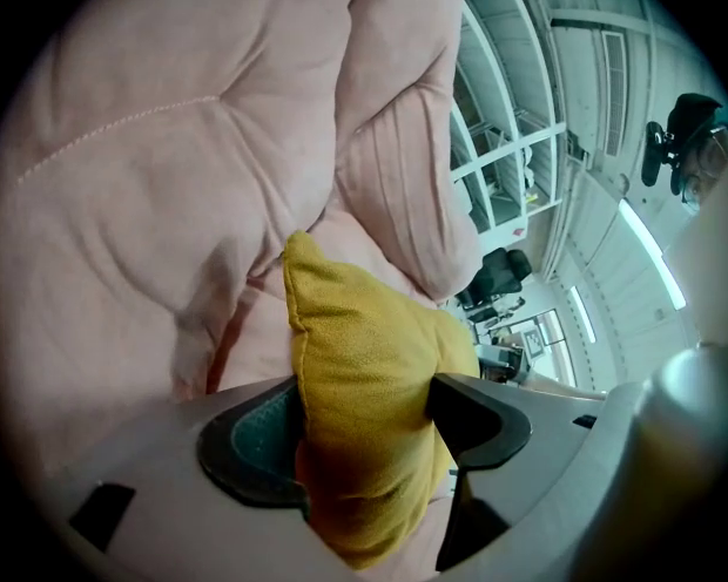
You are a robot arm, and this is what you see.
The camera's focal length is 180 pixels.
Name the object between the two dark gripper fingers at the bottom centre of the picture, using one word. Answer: Pillow
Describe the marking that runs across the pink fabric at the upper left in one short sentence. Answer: A curved line of pale stitching runs across the pink fabric.
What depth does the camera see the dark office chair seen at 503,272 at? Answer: 1541 millimeters
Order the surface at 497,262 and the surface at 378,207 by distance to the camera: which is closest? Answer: the surface at 378,207
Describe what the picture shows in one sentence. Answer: A gripper holds a small mustard-yellow pillow against pink padded upholstery, with shelving, a black office chair and a person in a dark cap in the bright room behind.
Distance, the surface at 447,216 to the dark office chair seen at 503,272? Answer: 1860 millimeters
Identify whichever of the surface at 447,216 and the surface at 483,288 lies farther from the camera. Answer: the surface at 483,288
